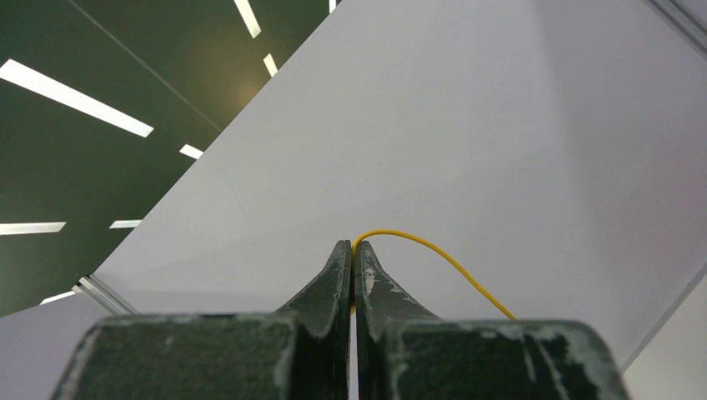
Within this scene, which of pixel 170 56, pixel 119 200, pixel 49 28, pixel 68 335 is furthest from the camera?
pixel 119 200

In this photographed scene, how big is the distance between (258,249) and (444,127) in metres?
0.449

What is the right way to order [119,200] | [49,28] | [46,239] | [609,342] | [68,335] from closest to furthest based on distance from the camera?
1. [68,335]
2. [609,342]
3. [49,28]
4. [46,239]
5. [119,200]

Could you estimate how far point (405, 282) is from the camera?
73.5 cm

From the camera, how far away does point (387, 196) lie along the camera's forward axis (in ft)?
2.392

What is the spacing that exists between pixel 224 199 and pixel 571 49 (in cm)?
78.0

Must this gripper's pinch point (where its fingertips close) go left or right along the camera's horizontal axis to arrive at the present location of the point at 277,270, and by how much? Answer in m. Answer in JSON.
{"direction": "left", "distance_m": 0.161}

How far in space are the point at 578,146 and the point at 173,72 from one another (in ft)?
7.167

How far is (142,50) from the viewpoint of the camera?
185.0 cm

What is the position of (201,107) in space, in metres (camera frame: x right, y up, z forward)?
(-1.124, 0.671, 2.556)

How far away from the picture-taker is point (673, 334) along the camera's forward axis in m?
0.693

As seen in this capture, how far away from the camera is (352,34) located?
725mm

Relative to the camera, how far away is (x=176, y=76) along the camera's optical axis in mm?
2153

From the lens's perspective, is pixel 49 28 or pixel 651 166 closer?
pixel 651 166

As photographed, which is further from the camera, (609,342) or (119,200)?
(119,200)

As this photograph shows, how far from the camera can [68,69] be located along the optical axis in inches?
64.50

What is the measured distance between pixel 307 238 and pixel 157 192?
2605mm

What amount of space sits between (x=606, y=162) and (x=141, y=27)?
203.8cm

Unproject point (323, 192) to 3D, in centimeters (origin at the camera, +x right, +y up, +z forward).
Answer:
(-7.0, 1.6, 72.2)

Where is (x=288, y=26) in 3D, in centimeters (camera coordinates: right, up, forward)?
(-53.3, 131.3, 269.0)

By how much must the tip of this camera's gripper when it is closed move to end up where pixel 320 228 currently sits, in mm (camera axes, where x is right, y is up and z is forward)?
(-75, -37, 572)

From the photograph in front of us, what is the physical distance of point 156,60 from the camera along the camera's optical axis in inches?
77.47

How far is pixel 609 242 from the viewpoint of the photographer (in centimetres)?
75.3

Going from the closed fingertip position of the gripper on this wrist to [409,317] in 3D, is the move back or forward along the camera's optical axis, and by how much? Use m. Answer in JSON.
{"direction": "back", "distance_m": 0.074}

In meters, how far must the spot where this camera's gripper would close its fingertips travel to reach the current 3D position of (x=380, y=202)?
0.581

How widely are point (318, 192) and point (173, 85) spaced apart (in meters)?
1.952

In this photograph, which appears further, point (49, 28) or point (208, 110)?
point (208, 110)
